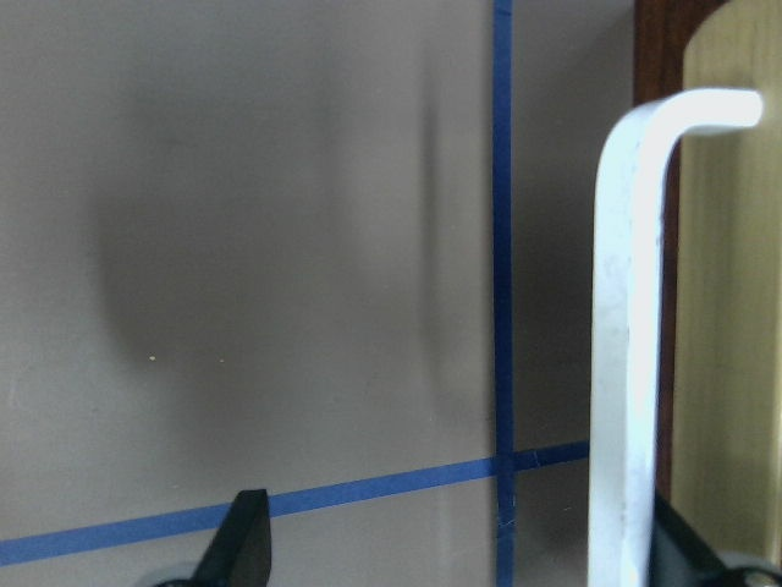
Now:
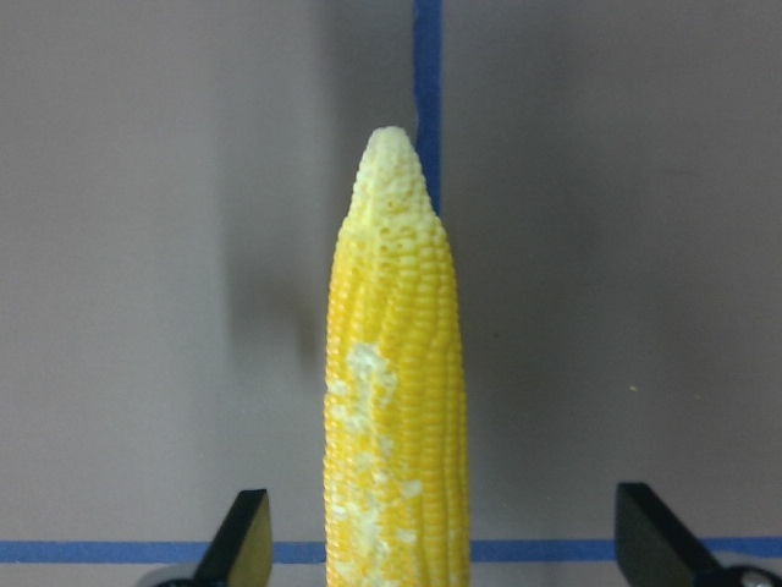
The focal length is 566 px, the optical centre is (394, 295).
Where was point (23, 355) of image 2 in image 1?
out of view
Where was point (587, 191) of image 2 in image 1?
[72, 159]
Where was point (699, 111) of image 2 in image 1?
[181, 87]
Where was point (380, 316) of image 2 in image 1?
out of view
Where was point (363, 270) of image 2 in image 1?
out of view
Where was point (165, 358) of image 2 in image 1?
out of view
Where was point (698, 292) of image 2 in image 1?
[203, 259]
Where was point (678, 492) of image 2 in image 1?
[209, 455]
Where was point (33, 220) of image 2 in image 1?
out of view
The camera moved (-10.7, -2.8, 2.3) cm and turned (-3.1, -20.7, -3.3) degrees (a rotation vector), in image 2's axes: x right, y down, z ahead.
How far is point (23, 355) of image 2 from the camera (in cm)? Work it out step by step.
Same point in image 1: out of view, so can't triangulate
Depth by eye ≈ 22.4 cm
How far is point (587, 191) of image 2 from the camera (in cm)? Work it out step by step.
Same point in image 1: (72, 159)
Lens distortion: small
With the camera's turn undone = (72, 159) rotated by (3.1, 20.7, 3.3) degrees = (310, 133)
Disparity in x = 310 − 587 = -277 px
Pixels from centre = 310 − 394 = -84 px
Depth = (focal length × move right − pixels from centre × move ahead) ÷ disparity = (566 × (-10.7) − (-84) × 2.3) ÷ (-277) = (-6056.2 − (-193.2)) ÷ (-277) = -5863 ÷ (-277) = 21.2 cm
